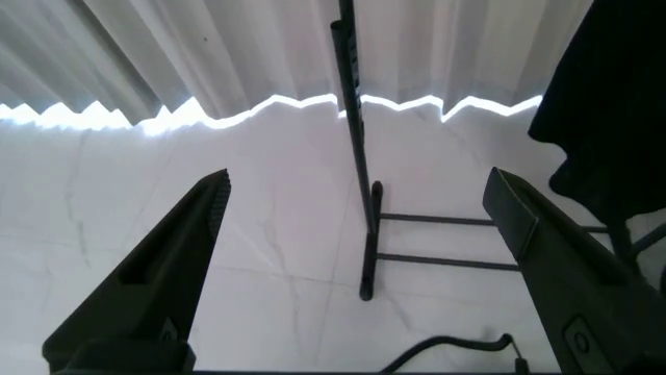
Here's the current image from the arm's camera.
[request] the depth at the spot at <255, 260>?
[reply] 106.5 cm
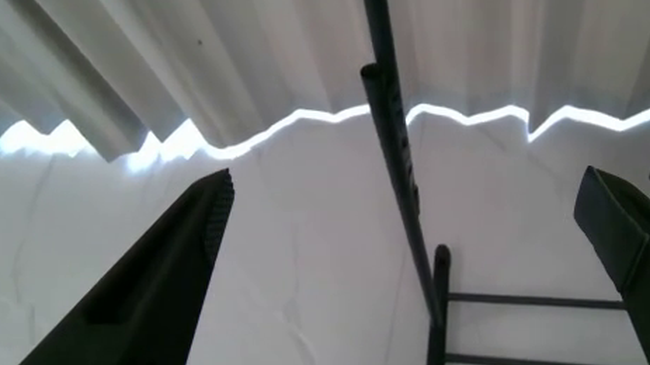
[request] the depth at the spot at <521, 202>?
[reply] 107.7 cm
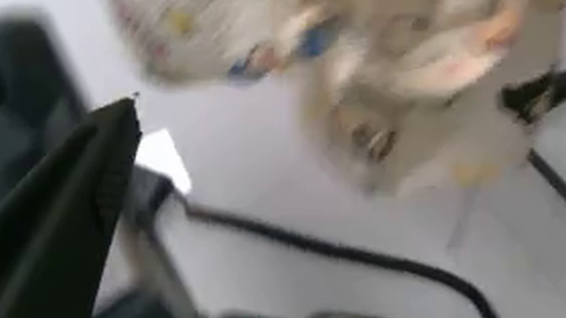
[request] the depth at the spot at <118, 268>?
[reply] 38.5 cm
